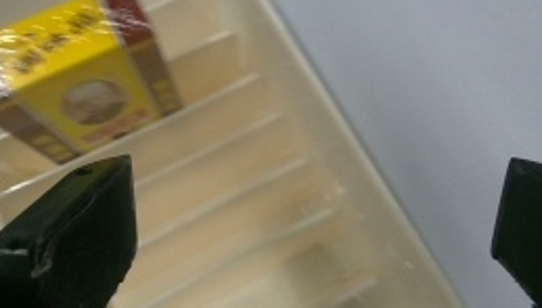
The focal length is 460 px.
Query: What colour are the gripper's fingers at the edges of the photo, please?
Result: The gripper's fingers are black.
Query: Quick one: depth of the tray @ (x=243, y=256) (inches)? Answer in a sentence.
Result: Its depth is about 8.8 inches.
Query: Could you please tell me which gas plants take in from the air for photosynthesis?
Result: Plants take in carbon dioxide for photosynthesis.
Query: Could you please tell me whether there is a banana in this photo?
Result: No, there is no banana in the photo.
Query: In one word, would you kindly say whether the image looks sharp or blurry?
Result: Blurry
Query: If I drew a straight line from the tray @ (x=243, y=256) to pixel (x=9, y=164), how long would it be (inches)? Tell me briefly.
Result: About 4.7 inches.
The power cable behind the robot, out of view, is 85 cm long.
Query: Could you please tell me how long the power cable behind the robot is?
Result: The power cable is 85 cm long.
